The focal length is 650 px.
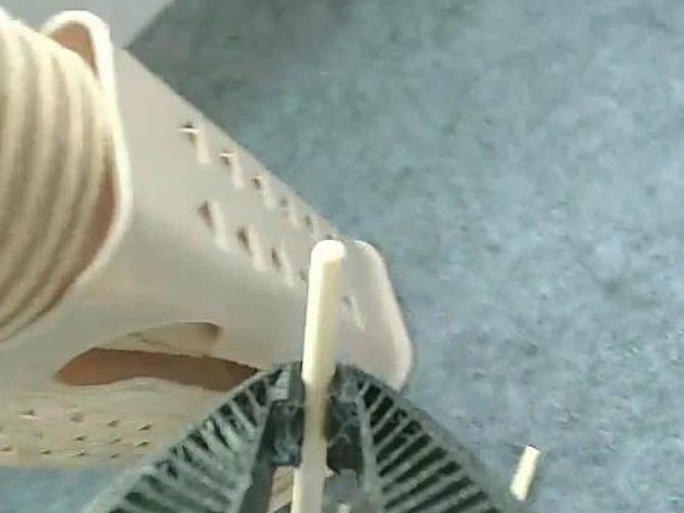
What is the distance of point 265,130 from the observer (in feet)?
1.125

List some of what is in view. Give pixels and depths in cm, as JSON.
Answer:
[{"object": "basket", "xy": [240, 272], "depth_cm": 16.7}, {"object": "single chopstick", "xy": [318, 315], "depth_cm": 12.6}]

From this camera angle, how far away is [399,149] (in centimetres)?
30.0

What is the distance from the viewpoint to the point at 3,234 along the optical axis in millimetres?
121

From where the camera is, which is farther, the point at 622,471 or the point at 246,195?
the point at 622,471

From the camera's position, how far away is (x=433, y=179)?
0.287 m

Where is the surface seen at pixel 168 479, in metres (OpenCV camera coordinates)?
(-0.024, 0.031, 0.093)

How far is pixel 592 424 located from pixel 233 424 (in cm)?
16.2

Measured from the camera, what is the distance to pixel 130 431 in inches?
9.07

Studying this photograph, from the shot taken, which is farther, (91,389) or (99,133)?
(91,389)

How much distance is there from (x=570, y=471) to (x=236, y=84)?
0.259 m

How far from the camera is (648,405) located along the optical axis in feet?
0.722

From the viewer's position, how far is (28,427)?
0.650 feet

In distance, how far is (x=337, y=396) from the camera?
117mm

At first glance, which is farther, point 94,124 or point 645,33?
point 645,33

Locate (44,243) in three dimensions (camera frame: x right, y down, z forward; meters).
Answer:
(-0.057, -0.002, 0.126)

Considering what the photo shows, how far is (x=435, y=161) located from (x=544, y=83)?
0.183 feet

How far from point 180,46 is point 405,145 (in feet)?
0.573
